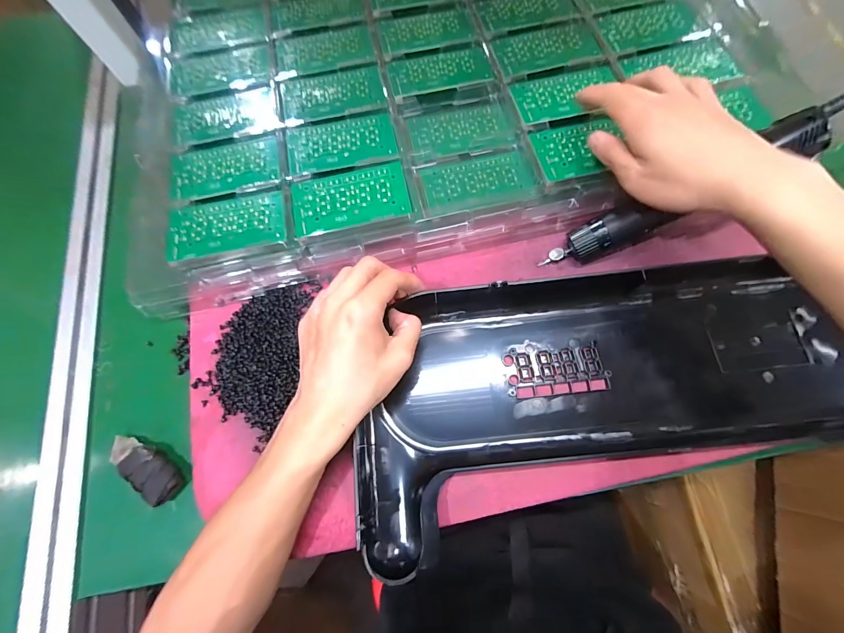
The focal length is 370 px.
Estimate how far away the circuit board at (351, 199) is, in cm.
34.2
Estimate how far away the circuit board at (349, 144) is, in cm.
36.7
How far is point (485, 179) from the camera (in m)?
0.358
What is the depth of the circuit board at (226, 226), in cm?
33.6
